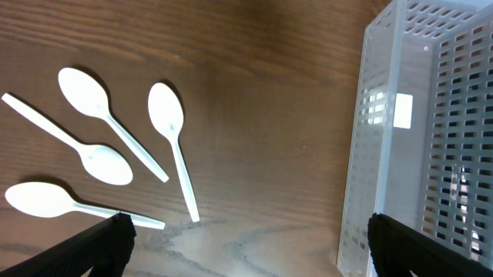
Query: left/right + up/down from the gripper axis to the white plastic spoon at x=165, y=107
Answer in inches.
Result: Go 3.9 inches left and 1.0 inches down.
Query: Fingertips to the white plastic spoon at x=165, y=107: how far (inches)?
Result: Close to 9.2 inches.
